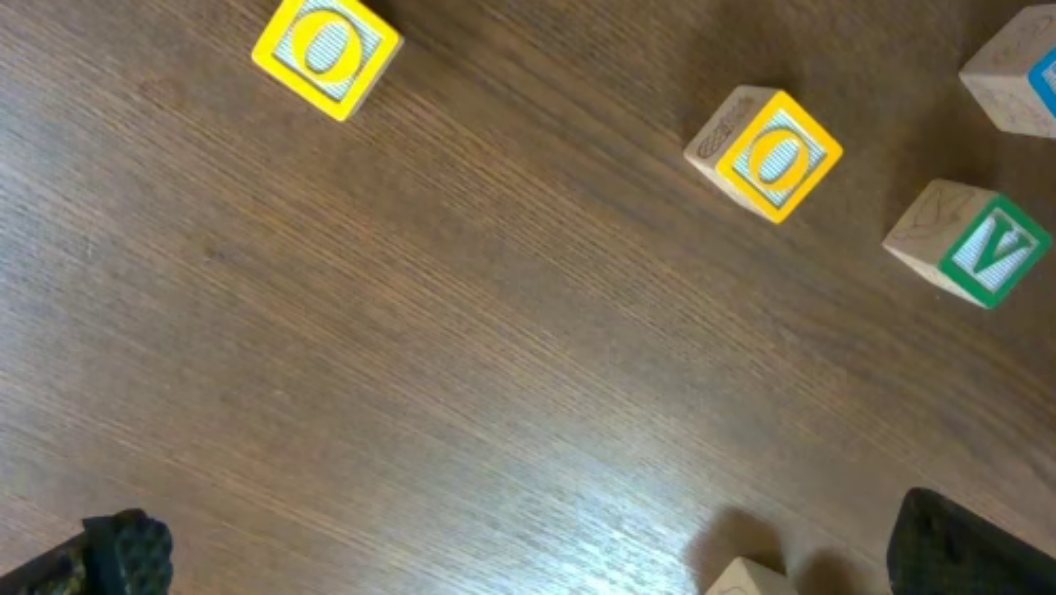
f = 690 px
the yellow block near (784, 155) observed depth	213 millimetres
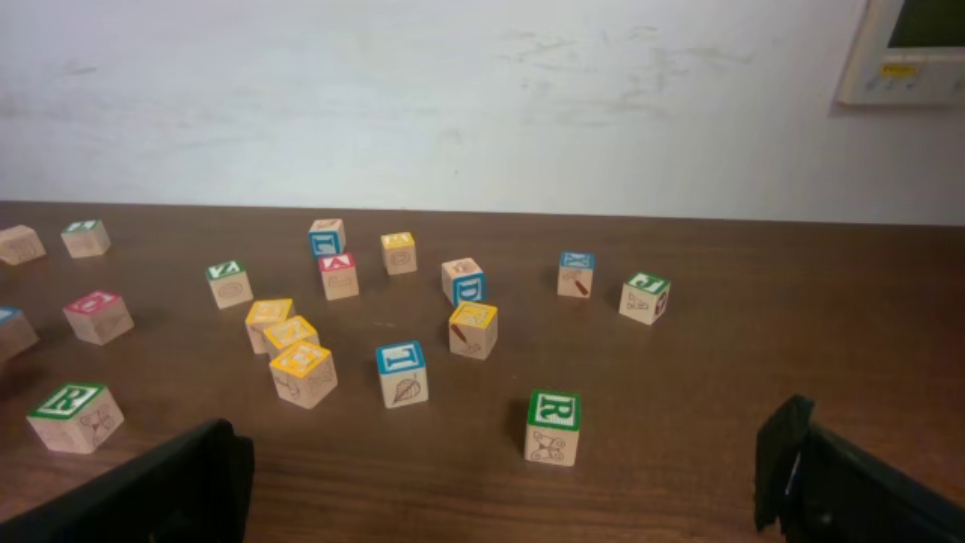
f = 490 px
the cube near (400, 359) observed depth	334 millimetres
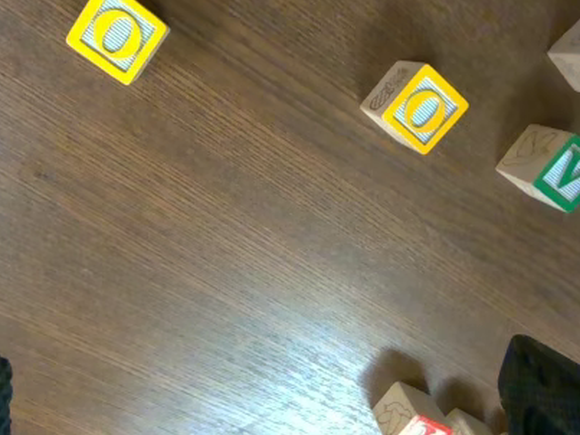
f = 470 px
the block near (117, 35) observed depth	191 millimetres
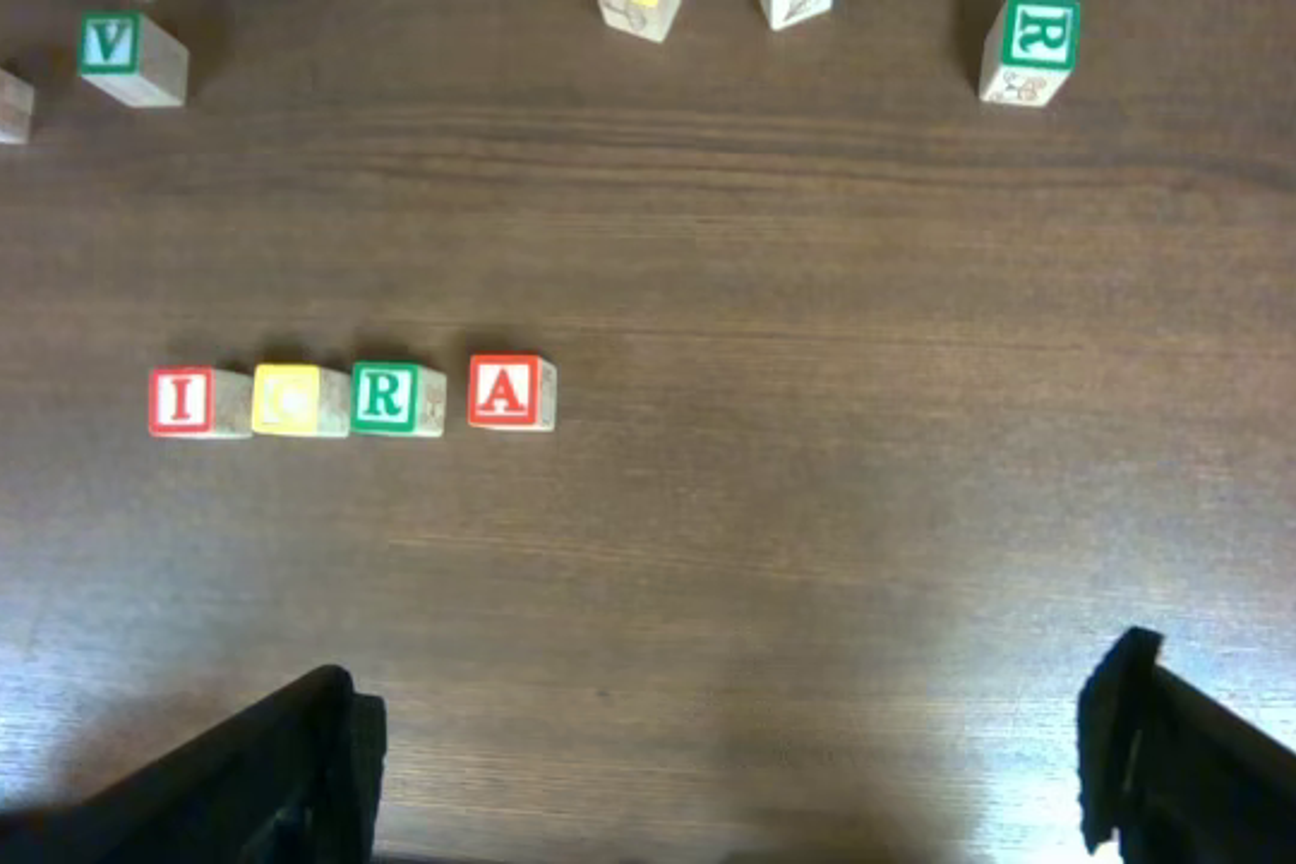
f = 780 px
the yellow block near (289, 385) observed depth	341 millimetres
